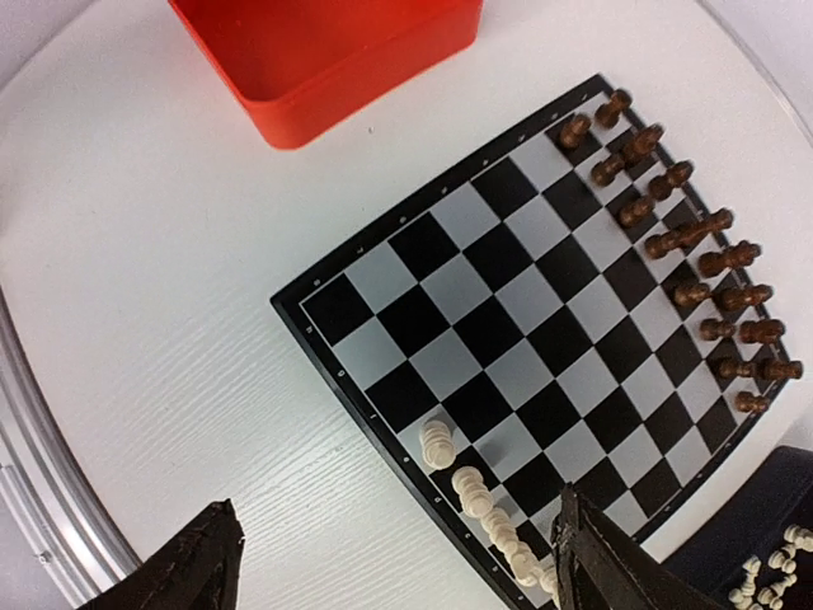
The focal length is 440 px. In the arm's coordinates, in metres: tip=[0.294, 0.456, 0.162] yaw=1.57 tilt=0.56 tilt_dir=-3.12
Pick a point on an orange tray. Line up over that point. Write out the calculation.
Orange tray: pixel (302, 62)
Going straight down, the gripper lands at: (398, 421)
Offset right in the picture: about -0.068 m
Offset up in the picture: about 0.250 m
Picture right, in the arm's axes = (cos(yaw), sin(yaw)) = (cos(1.57), sin(1.57)) = (0.001, 1.000)
Picture up, in the arm's axes = (-sin(yaw), cos(yaw)) = (-1.000, 0.001)
Move = offset right * picture right + offset up * picture up = -0.068 * (0.001, 1.000) + 0.250 * (-1.000, 0.001) = (-0.250, -0.068) m
New position = tip + move = (0.294, 0.456) + (-0.250, -0.068) = (0.044, 0.388) m
Distance to move = sqrt((-0.250)^2 + (-0.068)^2) = 0.259 m
Lined up to begin with (within 0.02 m)? 0.259 >= 0.02, so no
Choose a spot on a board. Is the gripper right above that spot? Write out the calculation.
Board: pixel (496, 310)
Going straight down, the gripper lands at: (398, 421)
Offset right in the picture: about 0.057 m
Offset up in the picture: about 0.063 m
Picture right, in the arm's axes = (cos(yaw), sin(yaw)) = (cos(1.57), sin(1.57)) = (0.001, 1.000)
Picture up, in the arm's axes = (-sin(yaw), cos(yaw)) = (-1.000, 0.001)
Move = offset right * picture right + offset up * picture up = 0.057 * (0.001, 1.000) + 0.063 * (-1.000, 0.001) = (-0.063, 0.057) m
New position = tip + move = (0.294, 0.456) + (-0.063, 0.057) = (0.231, 0.513) m
Distance to move = sqrt((-0.063)^2 + 0.057^2) = 0.085 m
Lined up (within 0.02 m)? 0.085 >= 0.02, so no
